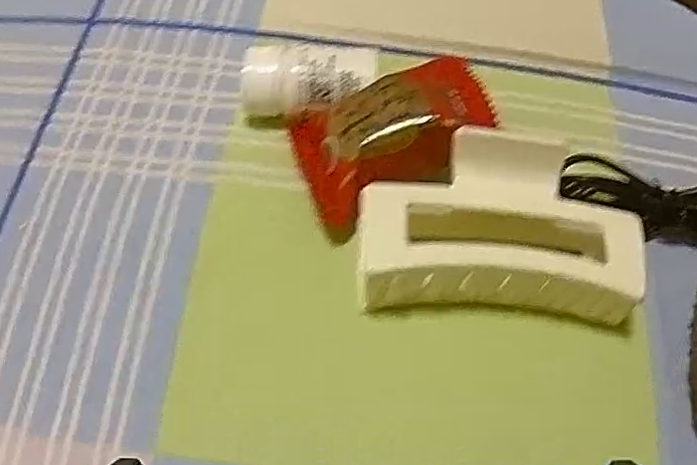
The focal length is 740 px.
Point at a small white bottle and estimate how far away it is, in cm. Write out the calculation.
Pixel: (287, 80)
Opposite edges: (241, 80), (374, 80)
Size in the image = 374 - 241 = 133 px
Physical size ~ 4.6 cm
Distance = focal length * physical size / size in the image = 740 * 4.6 / 133 = 25.6 cm
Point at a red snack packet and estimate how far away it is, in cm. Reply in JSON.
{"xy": [393, 129], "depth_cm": 22.7}
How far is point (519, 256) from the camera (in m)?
0.208
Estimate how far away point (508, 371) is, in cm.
22.0
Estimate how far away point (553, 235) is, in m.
0.223
